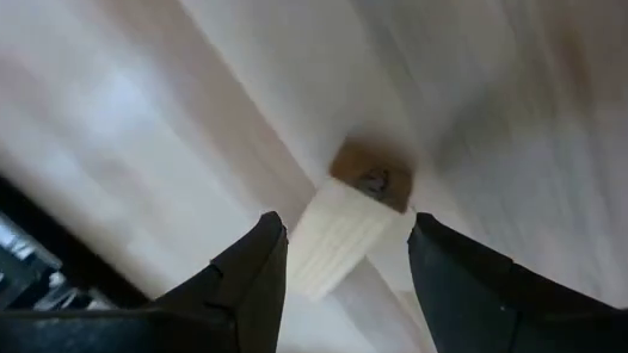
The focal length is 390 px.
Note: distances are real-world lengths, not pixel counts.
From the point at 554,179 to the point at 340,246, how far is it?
2.59 inches

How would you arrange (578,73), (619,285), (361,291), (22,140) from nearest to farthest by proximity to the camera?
(578,73)
(619,285)
(361,291)
(22,140)

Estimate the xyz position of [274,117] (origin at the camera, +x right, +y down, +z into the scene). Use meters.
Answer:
(-0.013, -0.019, 0.122)

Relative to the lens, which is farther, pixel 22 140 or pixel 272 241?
pixel 22 140

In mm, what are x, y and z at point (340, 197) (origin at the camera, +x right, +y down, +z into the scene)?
(8, 6, 118)

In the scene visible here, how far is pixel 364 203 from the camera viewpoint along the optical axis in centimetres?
11.6

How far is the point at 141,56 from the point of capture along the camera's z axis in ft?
0.41

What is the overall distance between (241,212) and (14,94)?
121mm

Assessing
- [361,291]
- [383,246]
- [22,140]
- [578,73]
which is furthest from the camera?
[22,140]

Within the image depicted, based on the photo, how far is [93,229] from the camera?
255 millimetres

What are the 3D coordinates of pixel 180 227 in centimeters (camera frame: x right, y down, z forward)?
(-7.0, 2.6, 20.1)

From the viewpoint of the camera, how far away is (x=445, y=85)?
0.09 meters

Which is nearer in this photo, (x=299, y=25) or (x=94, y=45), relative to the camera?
(x=299, y=25)

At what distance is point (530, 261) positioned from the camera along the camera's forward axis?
0.397ft

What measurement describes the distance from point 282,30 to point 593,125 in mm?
76

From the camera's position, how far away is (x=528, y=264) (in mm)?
122

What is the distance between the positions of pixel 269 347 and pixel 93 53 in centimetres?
11.7

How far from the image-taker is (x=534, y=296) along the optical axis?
0.06 metres

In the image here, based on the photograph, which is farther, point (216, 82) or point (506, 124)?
point (216, 82)

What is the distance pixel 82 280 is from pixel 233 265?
0.870ft

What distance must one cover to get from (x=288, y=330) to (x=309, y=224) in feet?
0.46

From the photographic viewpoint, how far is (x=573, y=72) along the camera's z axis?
0.260 feet

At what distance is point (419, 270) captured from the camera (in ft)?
0.32
